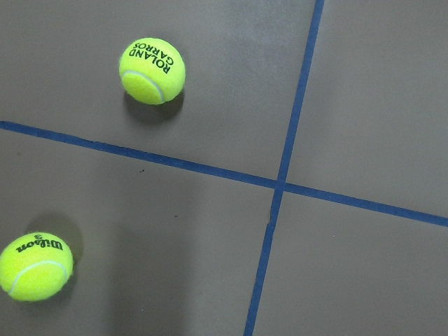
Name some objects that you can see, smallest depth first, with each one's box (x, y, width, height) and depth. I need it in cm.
yellow tennis ball: [0, 232, 73, 69]; 30.9 cm
yellow tennis ball: [119, 38, 67, 67]; 31.5 cm

